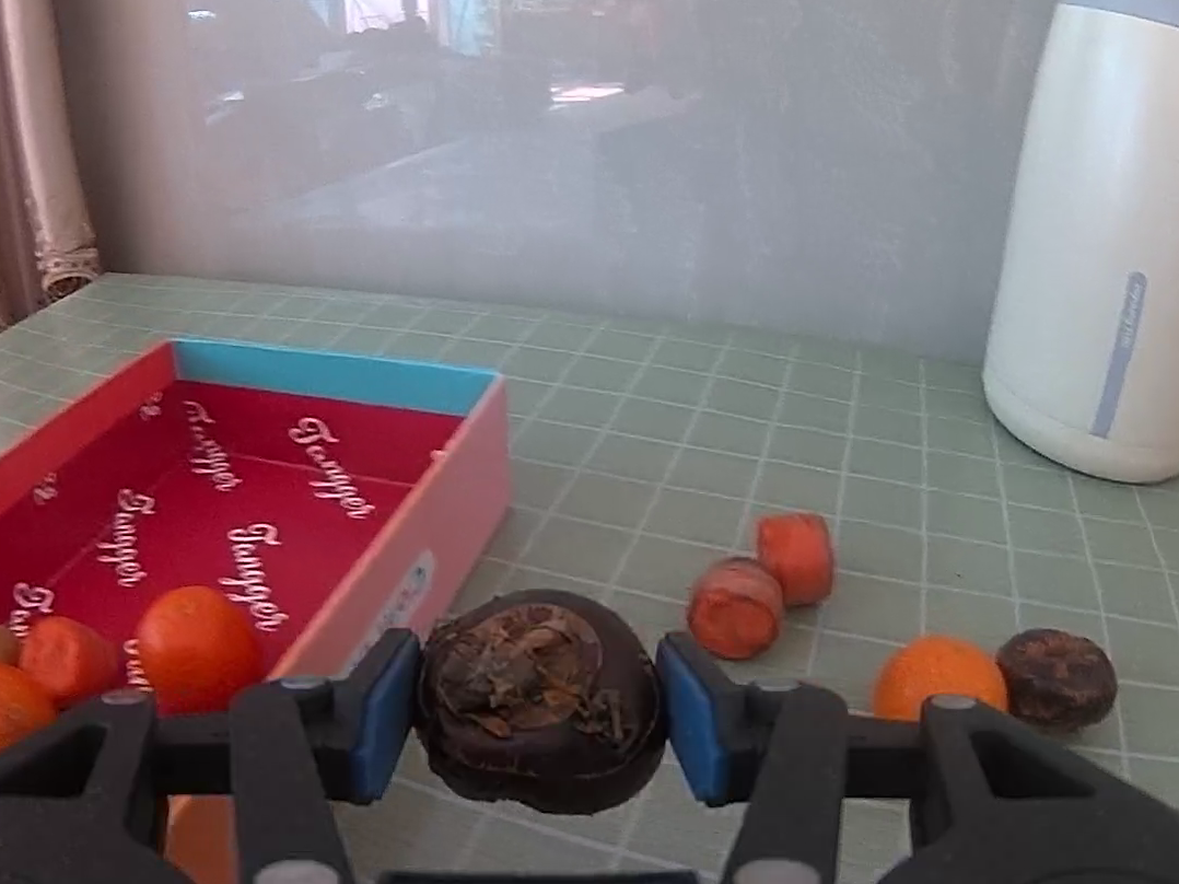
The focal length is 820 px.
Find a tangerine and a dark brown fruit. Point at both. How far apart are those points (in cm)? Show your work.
Tangerine: at (926, 669), depth: about 20.0 cm
Dark brown fruit: at (537, 688), depth: about 11.2 cm
Offset across the image: about 10.9 cm
Depth offset = 20.0 - 11.2 = 8.8 cm
Straight-line distance = sqrt(offset across the image^2 + depth offset^2) = sqrt(10.9^2 + 8.8^2) = 14.0 cm
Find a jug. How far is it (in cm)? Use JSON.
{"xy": [1139, 185], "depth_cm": 25.8}
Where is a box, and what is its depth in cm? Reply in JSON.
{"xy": [337, 490], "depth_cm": 33.9}
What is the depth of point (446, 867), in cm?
19.2
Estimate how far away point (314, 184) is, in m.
0.574
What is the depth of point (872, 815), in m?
0.195
